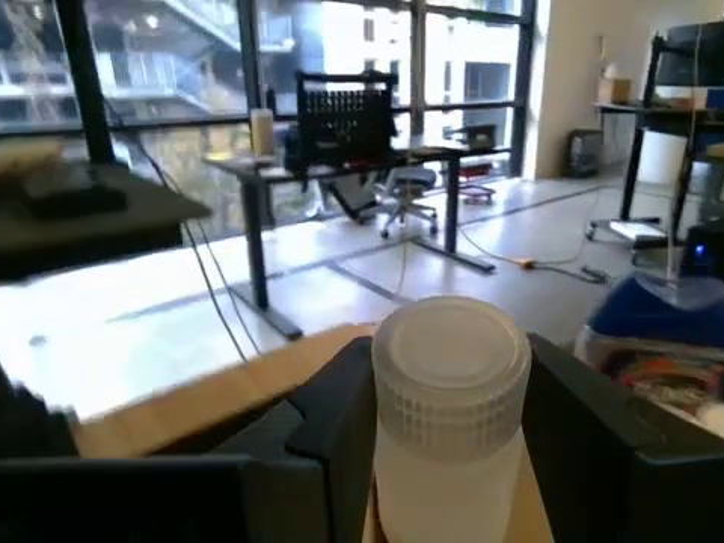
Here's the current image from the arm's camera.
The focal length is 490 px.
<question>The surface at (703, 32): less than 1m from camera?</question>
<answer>No</answer>
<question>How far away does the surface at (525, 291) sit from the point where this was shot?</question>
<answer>Around 2.77m</answer>
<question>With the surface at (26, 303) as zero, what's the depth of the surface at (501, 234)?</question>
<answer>Around 0.88m</answer>
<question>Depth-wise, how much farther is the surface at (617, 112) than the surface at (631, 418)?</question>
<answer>Around 3.09m</answer>
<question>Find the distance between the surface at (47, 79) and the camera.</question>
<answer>Around 2.86m</answer>
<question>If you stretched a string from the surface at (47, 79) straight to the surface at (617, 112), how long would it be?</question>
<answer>Around 3.49m</answer>
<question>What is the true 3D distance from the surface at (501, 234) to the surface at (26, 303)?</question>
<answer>Around 3.07m</answer>
